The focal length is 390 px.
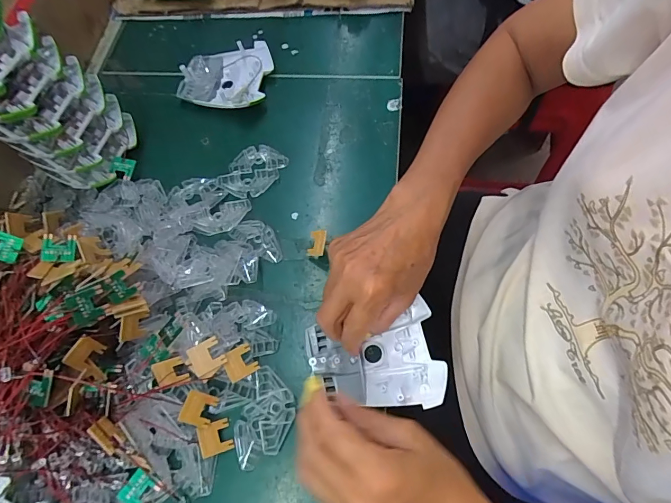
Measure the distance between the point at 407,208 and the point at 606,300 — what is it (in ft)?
0.53

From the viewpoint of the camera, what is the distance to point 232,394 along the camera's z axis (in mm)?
336

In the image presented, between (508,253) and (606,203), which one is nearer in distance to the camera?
(606,203)

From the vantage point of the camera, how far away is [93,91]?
422 millimetres

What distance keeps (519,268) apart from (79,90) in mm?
470

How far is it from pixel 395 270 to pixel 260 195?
0.20m

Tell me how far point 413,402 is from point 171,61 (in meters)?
0.51

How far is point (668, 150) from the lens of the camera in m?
0.22

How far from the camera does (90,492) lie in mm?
299

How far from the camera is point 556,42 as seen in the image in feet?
1.07

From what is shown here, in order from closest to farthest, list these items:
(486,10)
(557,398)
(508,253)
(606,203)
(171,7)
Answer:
1. (606,203)
2. (557,398)
3. (508,253)
4. (171,7)
5. (486,10)

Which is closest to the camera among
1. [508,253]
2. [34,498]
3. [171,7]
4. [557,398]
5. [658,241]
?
[658,241]

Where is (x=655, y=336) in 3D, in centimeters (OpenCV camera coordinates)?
(18.2, 4.9, 22.3)

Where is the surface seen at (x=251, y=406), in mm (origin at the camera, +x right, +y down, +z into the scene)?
(-72, 133, 336)

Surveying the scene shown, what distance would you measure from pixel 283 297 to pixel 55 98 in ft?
1.00

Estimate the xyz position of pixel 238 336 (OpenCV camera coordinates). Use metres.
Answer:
(-0.087, 0.077, 0.353)

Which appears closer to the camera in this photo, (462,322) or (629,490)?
(629,490)

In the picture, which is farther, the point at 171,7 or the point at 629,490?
the point at 171,7

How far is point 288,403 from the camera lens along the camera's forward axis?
330 millimetres

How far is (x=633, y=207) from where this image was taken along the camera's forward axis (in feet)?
0.78

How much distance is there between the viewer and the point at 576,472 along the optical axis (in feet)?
1.17

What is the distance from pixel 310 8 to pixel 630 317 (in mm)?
524

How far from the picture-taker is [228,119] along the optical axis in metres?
0.47
